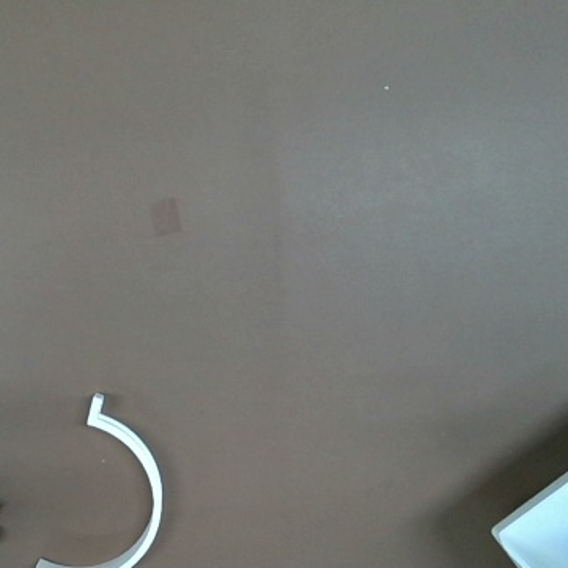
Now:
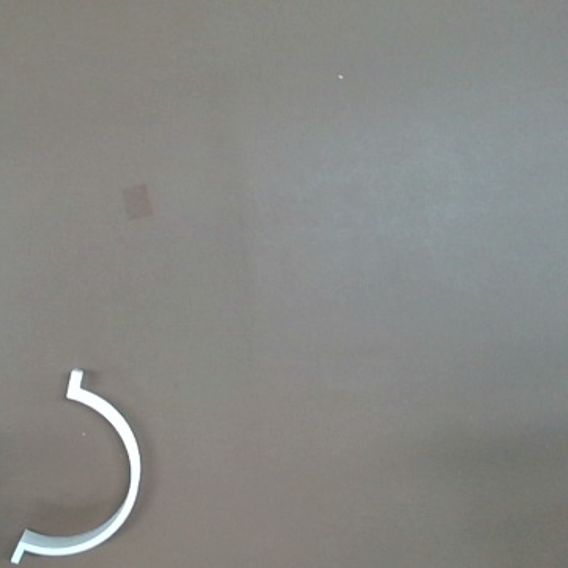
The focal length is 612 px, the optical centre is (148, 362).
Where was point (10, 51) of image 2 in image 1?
[32, 51]
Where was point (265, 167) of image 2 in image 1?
[302, 183]
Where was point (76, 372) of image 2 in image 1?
[96, 396]
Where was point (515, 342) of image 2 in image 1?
[561, 373]
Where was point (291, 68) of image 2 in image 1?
[334, 77]
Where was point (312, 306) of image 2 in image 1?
[348, 331]
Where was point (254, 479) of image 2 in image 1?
[281, 511]
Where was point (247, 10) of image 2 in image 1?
[288, 13]
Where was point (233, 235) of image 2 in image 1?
[267, 254]
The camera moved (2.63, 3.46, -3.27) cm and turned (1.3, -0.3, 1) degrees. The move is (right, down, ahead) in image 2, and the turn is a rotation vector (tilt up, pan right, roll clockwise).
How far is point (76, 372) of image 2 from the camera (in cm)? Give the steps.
Same point in image 1: (96, 396)
Lens distortion: small
Corrected for the turn = (96, 396) rotated by (-1.3, 0.3, -1) degrees = (100, 411)
Parallax in y = 411 - 372 = 39 px
Pixels from centre = 411 - 362 = 49 px
Depth = (focal length * move down - pixels from centre * move ahead) / parallax = (612 * 3.46 - 49 * (-3.27)) / 39 = (2117.52 - (-160.23)) / 39 = 2277.75 / 39 = 58.4 cm
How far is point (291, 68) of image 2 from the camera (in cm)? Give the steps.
Same point in image 1: (334, 77)
Lens distortion: small
Corrected for the turn = (334, 77) rotated by (-1.3, 0.3, -1) degrees = (331, 90)
Parallax in x = 331 - 291 = 40 px
Pixels from centre = 331 - 148 = 183 px
Depth = (focal length * move right - pixels from centre * move ahead) / parallax = (612 * 2.63 - 183 * (-3.27)) / 40 = (1609.56 - (-598.41)) / 40 = 2207.97 / 40 = 55.2 cm
